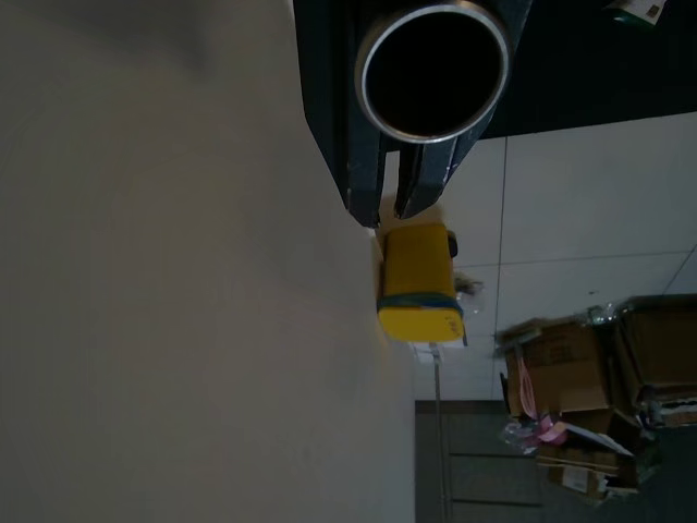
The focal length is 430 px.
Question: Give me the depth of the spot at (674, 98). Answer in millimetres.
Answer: 836 millimetres

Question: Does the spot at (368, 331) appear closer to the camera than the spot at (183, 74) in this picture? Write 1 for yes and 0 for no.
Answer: 0

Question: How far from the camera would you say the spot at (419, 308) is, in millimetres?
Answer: 1045 millimetres

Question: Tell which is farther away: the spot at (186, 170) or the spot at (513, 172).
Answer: The spot at (513, 172)

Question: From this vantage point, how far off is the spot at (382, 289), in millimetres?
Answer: 1181 millimetres

